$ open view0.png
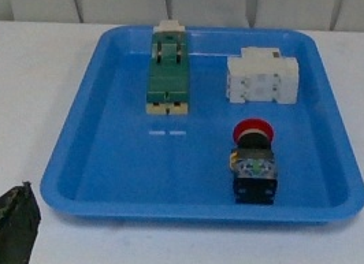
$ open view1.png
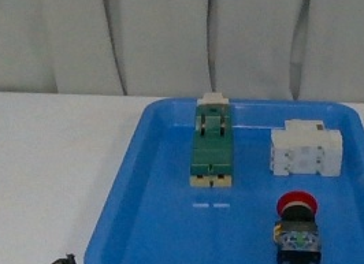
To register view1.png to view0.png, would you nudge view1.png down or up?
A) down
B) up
B
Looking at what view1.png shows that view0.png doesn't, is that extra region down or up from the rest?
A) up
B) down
A
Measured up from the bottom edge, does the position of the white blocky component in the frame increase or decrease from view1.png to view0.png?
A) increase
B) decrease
A
